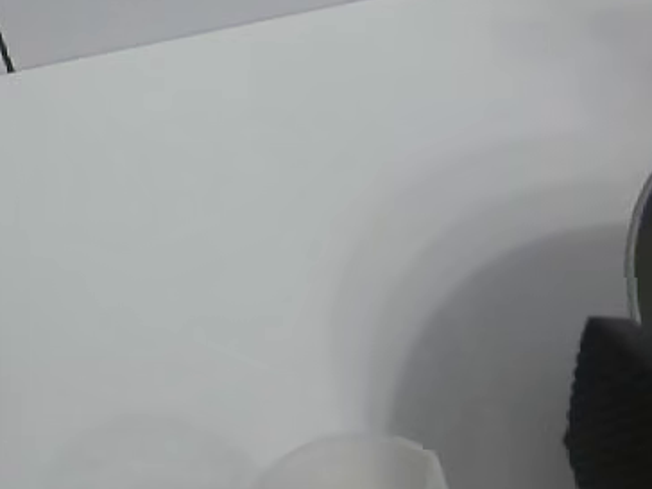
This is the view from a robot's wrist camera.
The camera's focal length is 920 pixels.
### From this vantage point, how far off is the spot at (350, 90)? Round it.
46 centimeters

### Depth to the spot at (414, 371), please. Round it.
37 centimeters

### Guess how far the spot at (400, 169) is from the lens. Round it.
43 centimeters

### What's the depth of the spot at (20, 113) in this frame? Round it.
45 centimeters

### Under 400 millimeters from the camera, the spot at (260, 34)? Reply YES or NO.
NO

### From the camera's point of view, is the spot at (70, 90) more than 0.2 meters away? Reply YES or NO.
YES

